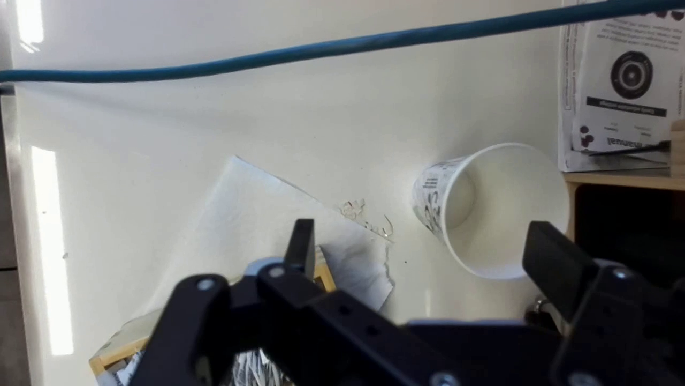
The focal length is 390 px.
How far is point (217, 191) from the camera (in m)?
0.334
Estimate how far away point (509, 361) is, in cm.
8.4
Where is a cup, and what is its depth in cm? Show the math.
Pixel: (491, 191)
Endpoints: (449, 249), (540, 152)
Size in pixels = √((540 − 449)² + (249 − 152)²) = 133 px
Actual size ≈ 11.3 cm
Depth = focal length × actual size / size in pixels = 390 × 11.3 / 133 = 33.1 cm
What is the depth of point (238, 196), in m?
0.337
